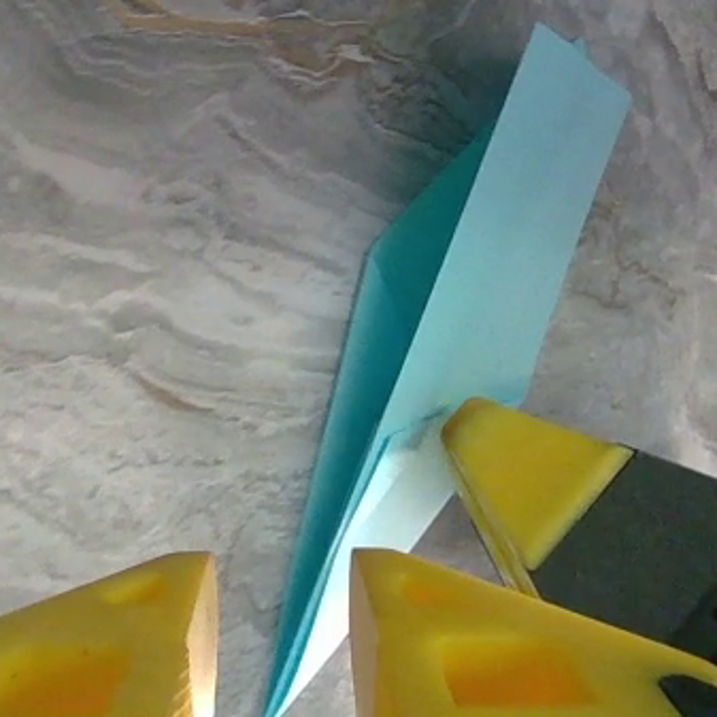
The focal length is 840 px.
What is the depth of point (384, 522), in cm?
23.3
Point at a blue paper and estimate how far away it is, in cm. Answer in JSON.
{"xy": [462, 279], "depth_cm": 20.5}
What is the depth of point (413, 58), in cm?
20.3
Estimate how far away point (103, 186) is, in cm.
15.8
